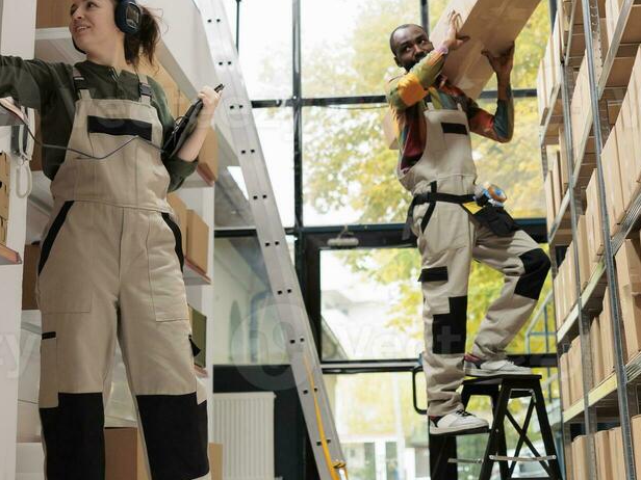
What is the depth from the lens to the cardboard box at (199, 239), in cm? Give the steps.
Opposite edges: (194, 210), (198, 274)
True span across the line of sight ≈ 32.0 cm
Apparent span = √((198 − 194)² + (274 − 210)²) = 64 px
Focal length ≈ 1100 px
Distance = focal length × true span / apparent span = 1100 × 32.0 / 64 = 550.0 cm
